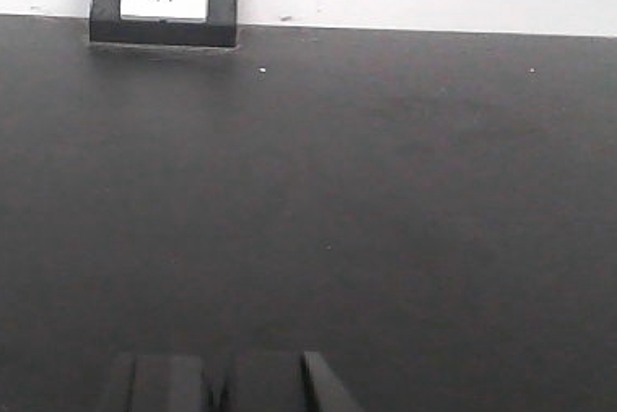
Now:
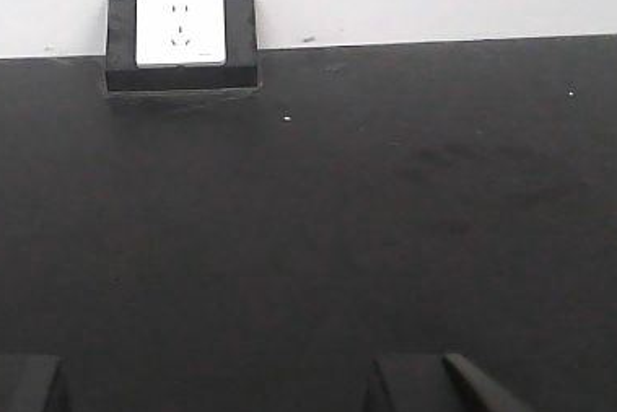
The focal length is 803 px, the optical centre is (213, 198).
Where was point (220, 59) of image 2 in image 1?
[201, 17]
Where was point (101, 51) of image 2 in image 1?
[86, 7]
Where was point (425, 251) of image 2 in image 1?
[388, 166]
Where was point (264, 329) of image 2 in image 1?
[228, 208]
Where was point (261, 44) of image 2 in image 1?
[240, 17]
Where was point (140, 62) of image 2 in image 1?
[124, 14]
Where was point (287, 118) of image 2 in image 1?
[262, 69]
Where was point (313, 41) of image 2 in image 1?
[290, 20]
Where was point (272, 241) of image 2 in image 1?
[241, 150]
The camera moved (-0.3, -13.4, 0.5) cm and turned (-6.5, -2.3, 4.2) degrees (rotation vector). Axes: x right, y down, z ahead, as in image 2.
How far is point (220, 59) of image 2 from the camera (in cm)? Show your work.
Same point in image 1: (201, 17)
Lens distortion: small
With the camera's turn undone = (201, 17) rotated by (6.5, 2.3, -4.2) degrees = (216, -81)
Shift in y = -81 - 59 = -140 px
Pixels from centre = -81 - 198 = -279 px
Depth = (focal length * move down - pixels from centre * move ahead) / shift = (803 * (-13.4) - (-279) * 0.5) / (-140) = (-10760.2 - (-139.5)) / (-140) = -10620.7 / (-140) = 75.9 cm
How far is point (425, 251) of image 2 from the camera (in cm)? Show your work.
Same point in image 1: (388, 166)
Lens distortion: small
With the camera's turn undone = (388, 166) rotated by (6.5, 2.3, -4.2) degrees = (418, 59)
Shift in y = 59 - 251 = -192 px
Pixels from centre = 59 - 198 = -139 px
Depth = (focal length * move down - pixels from centre * move ahead) / shift = (803 * (-13.4) - (-139) * 0.5) / (-192) = (-10760.2 - (-69.5)) / (-192) = -10690.7 / (-192) = 55.7 cm
